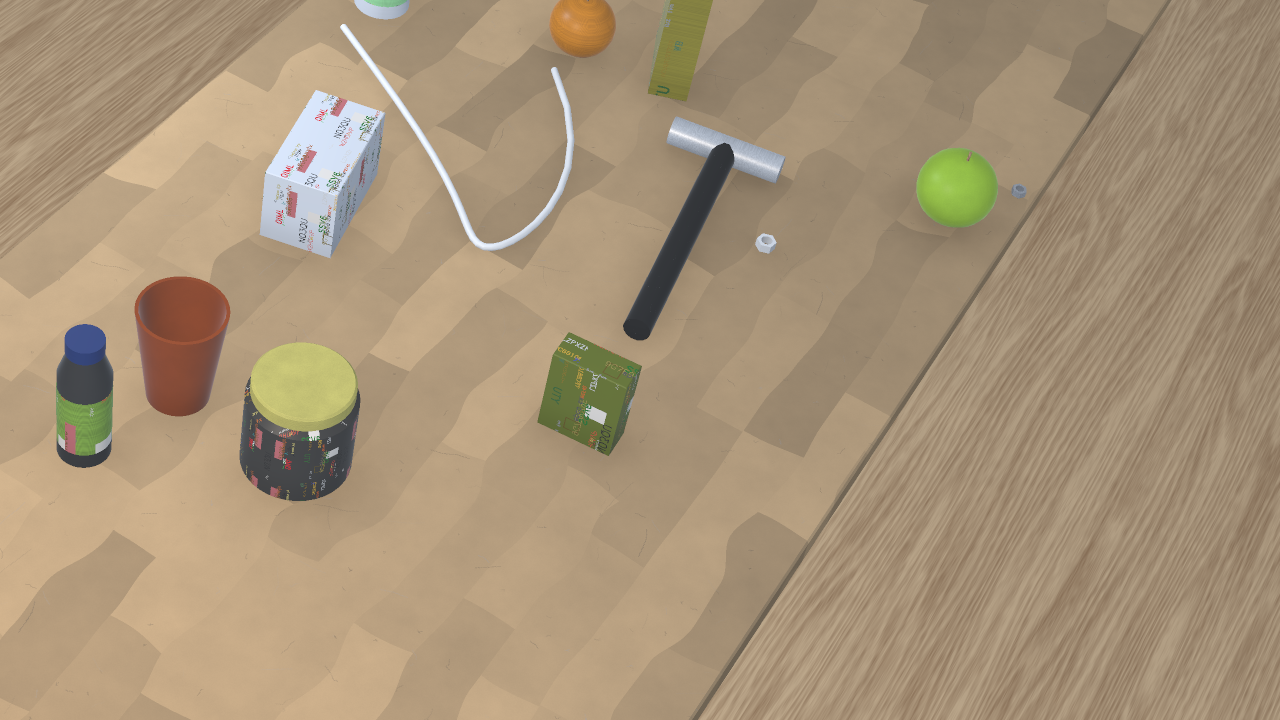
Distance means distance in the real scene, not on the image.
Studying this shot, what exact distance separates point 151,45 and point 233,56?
10.8 cm

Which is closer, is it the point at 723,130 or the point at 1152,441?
the point at 723,130

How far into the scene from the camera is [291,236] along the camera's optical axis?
1965mm

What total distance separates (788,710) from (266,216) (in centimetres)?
88.0

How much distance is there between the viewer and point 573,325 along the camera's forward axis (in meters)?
1.971

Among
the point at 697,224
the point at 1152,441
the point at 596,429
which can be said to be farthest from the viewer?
the point at 1152,441

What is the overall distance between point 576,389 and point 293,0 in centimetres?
146.9

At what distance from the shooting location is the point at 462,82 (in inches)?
85.07

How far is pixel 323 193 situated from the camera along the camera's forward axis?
191.9cm

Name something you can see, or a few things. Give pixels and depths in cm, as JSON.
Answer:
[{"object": "box", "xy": [321, 173], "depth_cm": 193.1}, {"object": "jar", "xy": [299, 422], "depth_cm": 171.5}]

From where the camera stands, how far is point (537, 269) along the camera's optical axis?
2.009 meters

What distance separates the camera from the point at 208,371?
1791mm

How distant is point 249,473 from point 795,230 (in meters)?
0.594

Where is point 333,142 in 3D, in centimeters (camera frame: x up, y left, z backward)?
(18.8, 26.4, -196.0)

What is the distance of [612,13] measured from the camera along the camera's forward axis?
219.5cm

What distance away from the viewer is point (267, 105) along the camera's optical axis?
2.089 meters

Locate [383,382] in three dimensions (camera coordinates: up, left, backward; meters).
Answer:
(-0.019, 0.213, -1.886)

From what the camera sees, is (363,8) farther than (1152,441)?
No
